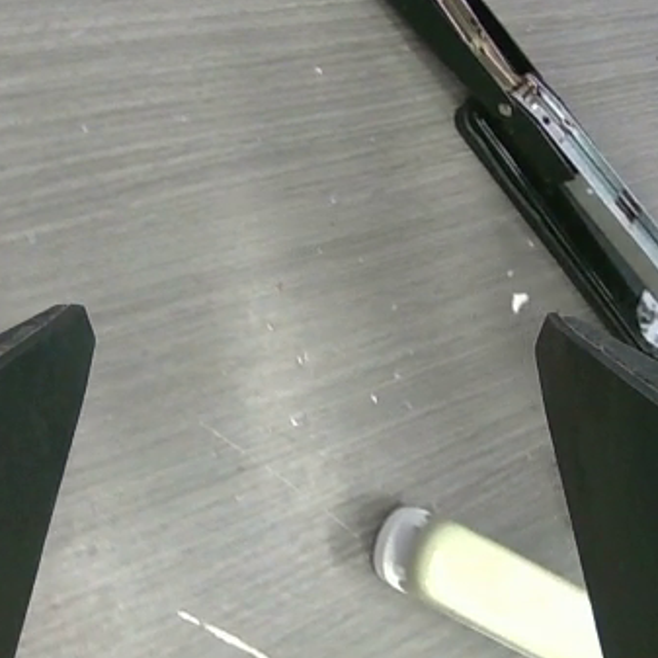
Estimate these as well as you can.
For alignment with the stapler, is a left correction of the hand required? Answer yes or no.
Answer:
No
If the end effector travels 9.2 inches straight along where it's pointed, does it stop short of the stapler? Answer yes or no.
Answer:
No
